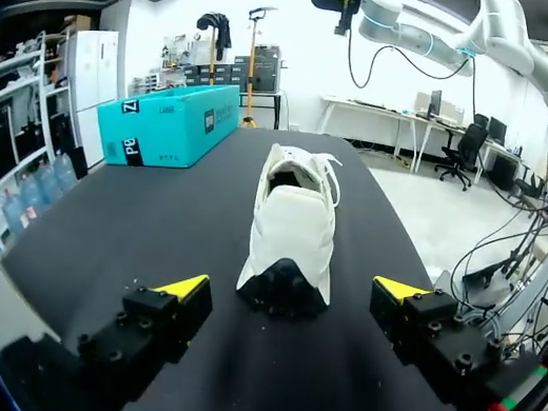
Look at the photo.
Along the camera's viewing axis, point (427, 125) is 2.49 meters out.
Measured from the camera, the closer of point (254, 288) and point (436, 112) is point (254, 288).
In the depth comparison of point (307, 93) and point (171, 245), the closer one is point (171, 245).
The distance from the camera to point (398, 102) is 2.65 meters.
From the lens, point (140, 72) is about 2.55 meters away.
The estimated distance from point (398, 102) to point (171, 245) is 3.46 meters.
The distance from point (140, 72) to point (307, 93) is 2.63 meters.
